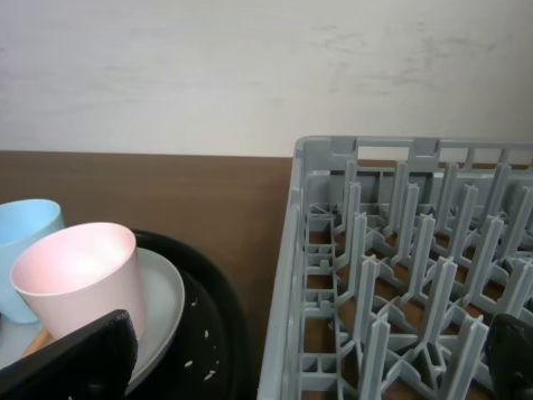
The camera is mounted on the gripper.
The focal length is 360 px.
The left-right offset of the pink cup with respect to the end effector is eighteen centimetres left.
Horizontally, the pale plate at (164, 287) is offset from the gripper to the left.
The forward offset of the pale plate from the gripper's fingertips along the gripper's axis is twenty centimetres.
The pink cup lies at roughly twenty-eight centimetres from the camera.
